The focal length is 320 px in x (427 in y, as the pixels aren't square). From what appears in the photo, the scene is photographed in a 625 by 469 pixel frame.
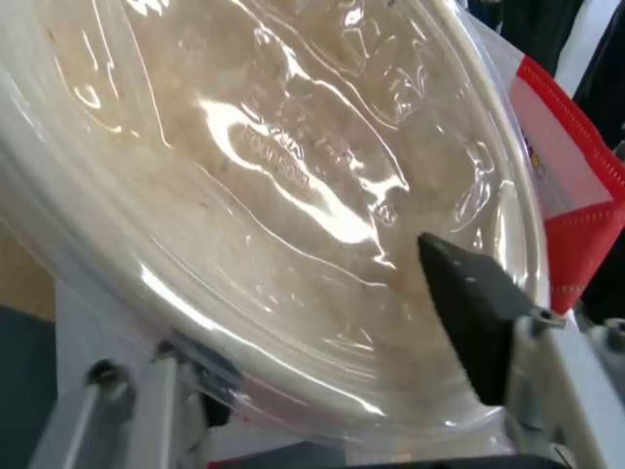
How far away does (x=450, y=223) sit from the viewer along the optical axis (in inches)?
6.31

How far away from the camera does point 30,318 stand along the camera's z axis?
0.263 m

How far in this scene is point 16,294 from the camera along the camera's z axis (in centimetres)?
27.0

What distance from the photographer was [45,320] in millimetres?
266

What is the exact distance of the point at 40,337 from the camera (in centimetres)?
25.8

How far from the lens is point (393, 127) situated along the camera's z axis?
0.172 m
